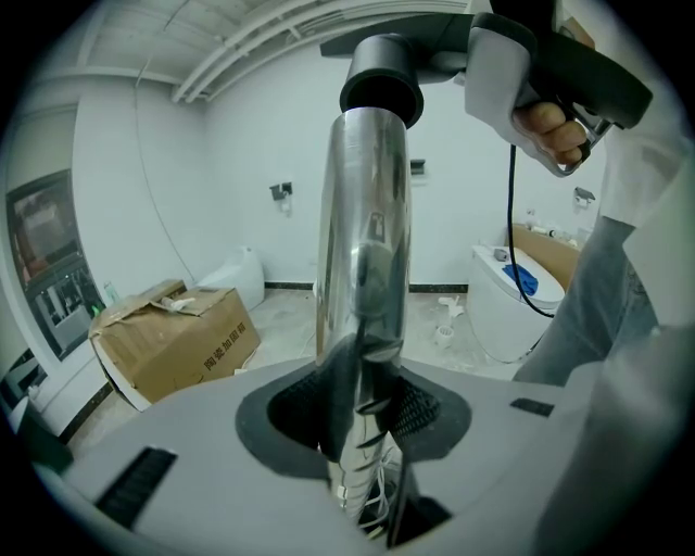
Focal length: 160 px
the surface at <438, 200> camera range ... 114.5 cm
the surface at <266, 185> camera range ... 135.0 cm
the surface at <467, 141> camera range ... 88.9 cm
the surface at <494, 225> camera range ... 110.5 cm
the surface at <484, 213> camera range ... 109.0 cm
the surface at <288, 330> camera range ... 119.3 cm
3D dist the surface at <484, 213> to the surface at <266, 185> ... 196.2 cm
